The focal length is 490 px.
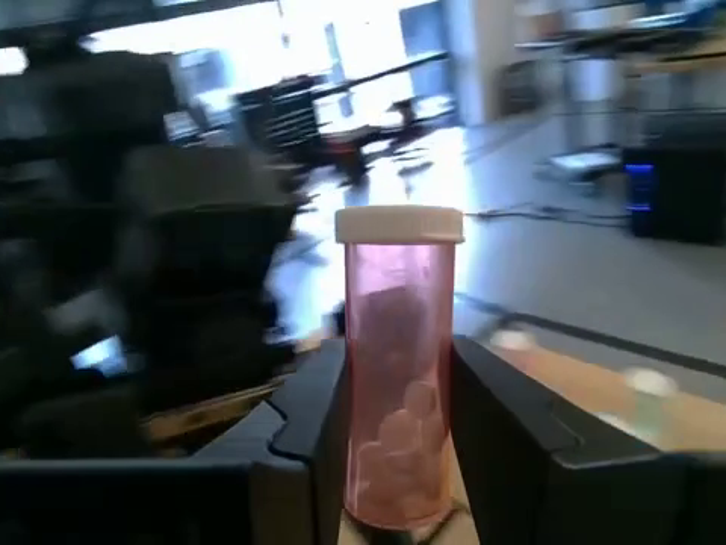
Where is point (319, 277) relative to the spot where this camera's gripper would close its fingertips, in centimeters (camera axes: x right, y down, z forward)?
(-27.5, 1.4, 293.2)

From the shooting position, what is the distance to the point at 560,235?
284.4 cm

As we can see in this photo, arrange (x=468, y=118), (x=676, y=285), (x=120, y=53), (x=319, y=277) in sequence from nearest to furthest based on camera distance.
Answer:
(x=120, y=53) → (x=676, y=285) → (x=319, y=277) → (x=468, y=118)

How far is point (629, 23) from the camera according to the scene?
2961mm

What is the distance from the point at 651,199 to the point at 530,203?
862mm

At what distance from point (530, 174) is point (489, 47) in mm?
2149

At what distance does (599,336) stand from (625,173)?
102.2cm

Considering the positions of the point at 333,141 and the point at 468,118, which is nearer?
the point at 333,141

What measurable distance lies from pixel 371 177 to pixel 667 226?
222.8 centimetres

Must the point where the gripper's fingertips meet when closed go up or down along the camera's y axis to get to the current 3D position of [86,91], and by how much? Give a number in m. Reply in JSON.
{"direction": "up", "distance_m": 0.092}

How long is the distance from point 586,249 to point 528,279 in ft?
1.354

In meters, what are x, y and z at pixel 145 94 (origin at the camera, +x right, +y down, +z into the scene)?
(-0.091, -0.075, 0.204)

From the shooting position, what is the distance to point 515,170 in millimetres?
3947

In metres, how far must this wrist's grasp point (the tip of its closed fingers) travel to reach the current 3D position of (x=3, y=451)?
0.120

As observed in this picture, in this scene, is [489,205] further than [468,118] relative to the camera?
No

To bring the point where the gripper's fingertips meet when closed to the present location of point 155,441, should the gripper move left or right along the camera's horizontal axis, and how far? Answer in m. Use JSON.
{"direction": "left", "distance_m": 0.076}

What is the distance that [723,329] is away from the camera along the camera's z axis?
189.4cm

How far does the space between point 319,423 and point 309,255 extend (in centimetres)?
335.9

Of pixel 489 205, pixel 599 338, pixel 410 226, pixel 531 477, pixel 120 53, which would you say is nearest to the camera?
pixel 531 477

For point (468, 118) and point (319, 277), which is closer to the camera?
point (319, 277)

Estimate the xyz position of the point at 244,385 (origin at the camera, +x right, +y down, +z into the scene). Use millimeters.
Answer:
(-42, 40, 174)

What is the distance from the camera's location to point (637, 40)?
2.867m

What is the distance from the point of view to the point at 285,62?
400.3 cm

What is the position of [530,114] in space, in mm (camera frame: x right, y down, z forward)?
(1827, -1729, 5368)

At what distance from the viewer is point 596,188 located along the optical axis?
328.0 cm

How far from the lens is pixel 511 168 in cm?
399.2

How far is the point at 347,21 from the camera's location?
4.334 metres
